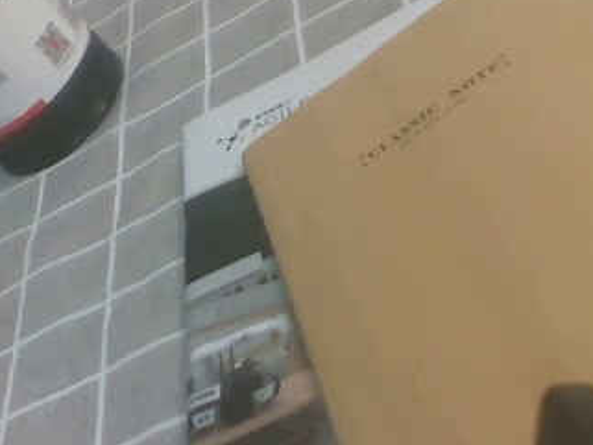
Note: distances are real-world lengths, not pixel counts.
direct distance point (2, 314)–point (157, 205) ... 8 cm
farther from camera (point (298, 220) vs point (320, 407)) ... point (298, 220)
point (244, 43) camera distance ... 52 cm
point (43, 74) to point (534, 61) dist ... 23 cm
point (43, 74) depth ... 50 cm
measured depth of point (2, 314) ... 47 cm
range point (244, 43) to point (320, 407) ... 23 cm
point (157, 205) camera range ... 46 cm
